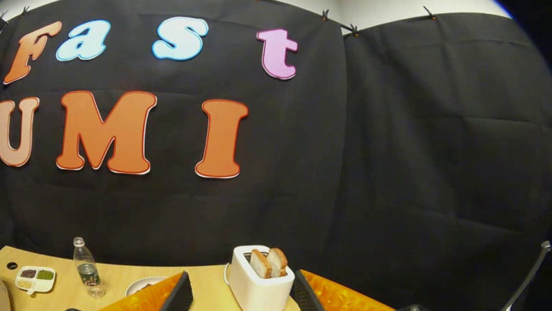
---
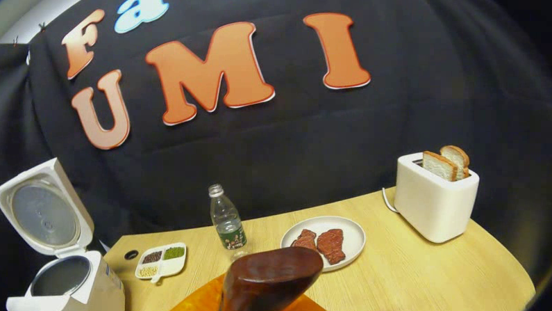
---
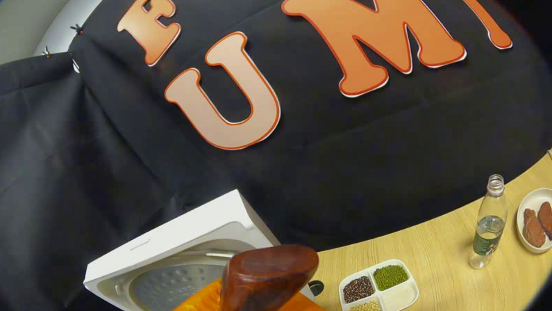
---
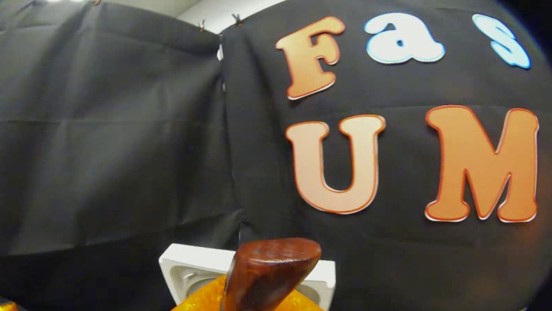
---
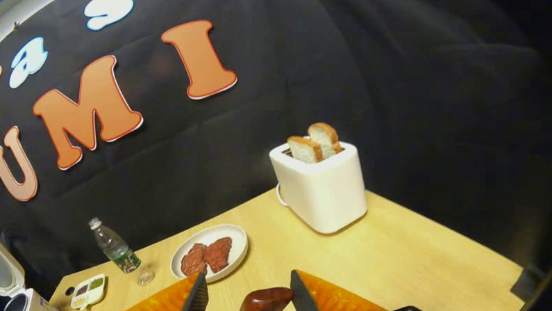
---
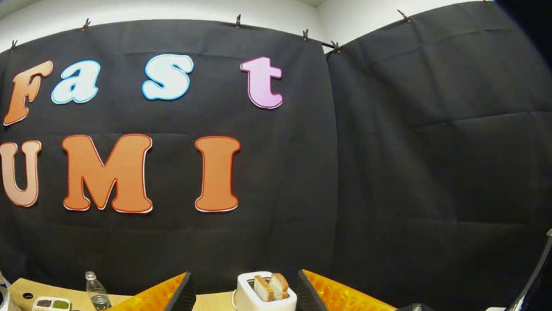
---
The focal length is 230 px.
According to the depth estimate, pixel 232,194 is 79.7 centimeters from the camera.
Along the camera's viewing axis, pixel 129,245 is 61.0 centimeters out.
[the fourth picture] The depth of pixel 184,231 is 71.1 centimeters.
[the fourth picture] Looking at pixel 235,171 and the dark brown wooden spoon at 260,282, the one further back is pixel 235,171.
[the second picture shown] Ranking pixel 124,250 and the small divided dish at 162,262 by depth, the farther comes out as pixel 124,250.
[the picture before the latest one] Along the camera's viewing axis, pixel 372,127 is 80.0 centimeters out.
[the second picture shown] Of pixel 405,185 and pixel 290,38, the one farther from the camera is pixel 290,38.
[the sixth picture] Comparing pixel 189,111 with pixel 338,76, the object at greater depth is pixel 338,76.
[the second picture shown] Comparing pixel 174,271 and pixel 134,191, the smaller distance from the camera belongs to pixel 174,271.
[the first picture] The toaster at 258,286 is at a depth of 42.8 centimeters.
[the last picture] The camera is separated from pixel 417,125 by 75.8 centimeters.
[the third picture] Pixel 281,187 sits 65.4 centimeters from the camera.
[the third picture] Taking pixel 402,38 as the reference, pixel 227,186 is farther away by 35.6 centimeters.
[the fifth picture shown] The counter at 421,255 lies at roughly 25.8 centimeters from the camera.
